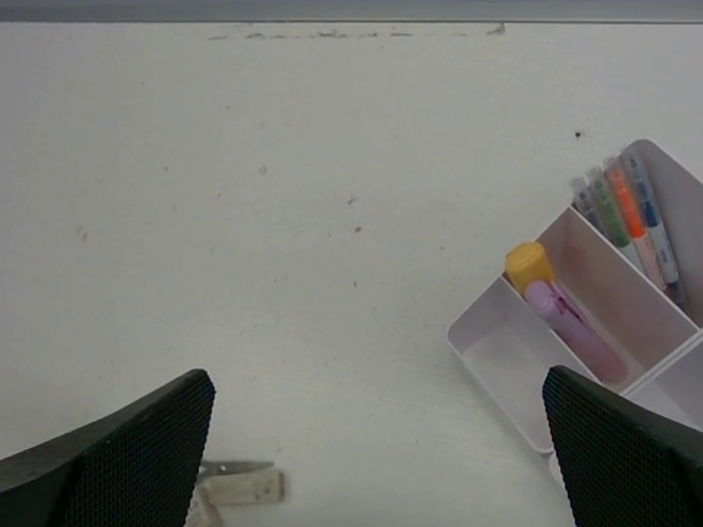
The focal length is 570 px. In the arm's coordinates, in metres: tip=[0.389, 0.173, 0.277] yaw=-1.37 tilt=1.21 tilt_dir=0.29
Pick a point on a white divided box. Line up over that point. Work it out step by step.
White divided box: at (487, 354)
Going straight down, the gripper lands at: (467, 443)
Error right in the image ≈ 0.016 m
Error up in the image ≈ 0.061 m
Image right, in the arm's axes = (cos(yaw), sin(yaw)) = (cos(-1.37), sin(-1.37)) = (0.199, -0.980)
Image up, in the arm's axes = (-sin(yaw), cos(yaw)) = (0.980, 0.199)
Move = error right × image right + error up × image up = 0.016 × (0.199, -0.980) + 0.061 × (0.980, 0.199) = (0.063, -0.004) m
Target = tip + move = (0.389, 0.173) + (0.063, -0.004) = (0.452, 0.169) m
Length of the move = √(0.063² + (-0.004)²) = 0.063 m
Lined up already (within 0.02 m)? 0.063 ≥ 0.02, so no
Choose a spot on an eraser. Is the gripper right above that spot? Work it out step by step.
Eraser: at (244, 485)
Going straight down, the gripper lands at: (467, 443)
Error right in the image ≈ -0.161 m
Error up in the image ≈ -0.029 m
Image right, in the arm's axes = (cos(yaw), sin(yaw)) = (cos(-1.37), sin(-1.37)) = (0.199, -0.980)
Image up, in the arm's axes = (-sin(yaw), cos(yaw)) = (0.980, 0.199)
Move = error right × image right + error up × image up = -0.161 × (0.199, -0.980) + (-0.029) × (0.980, 0.199) = (-0.060, 0.152) m
Target = tip + move = (0.389, 0.173) + (-0.060, 0.152) = (0.329, 0.325) m
Length of the move = √((-0.060)² + 0.152²) = 0.163 m
Lined up (within 0.02 m)? 0.163 ≥ 0.02, so no
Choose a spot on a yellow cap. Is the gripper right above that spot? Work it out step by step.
Yellow cap: at (529, 264)
Going straight down, the gripper lands at: (467, 443)
Error right in the image ≈ 0.047 m
Error up in the image ≈ 0.085 m
Image right, in the arm's axes = (cos(yaw), sin(yaw)) = (cos(-1.37), sin(-1.37)) = (0.199, -0.980)
Image up, in the arm's axes = (-sin(yaw), cos(yaw)) = (0.980, 0.199)
Move = error right × image right + error up × image up = 0.047 × (0.199, -0.980) + 0.085 × (0.980, 0.199) = (0.093, -0.029) m
Target = tip + move = (0.389, 0.173) + (0.093, -0.029) = (0.482, 0.144) m
Length of the move = √(0.093² + (-0.029)²) = 0.097 m
Lined up (within 0.02 m)? 0.097 ≥ 0.02, so no
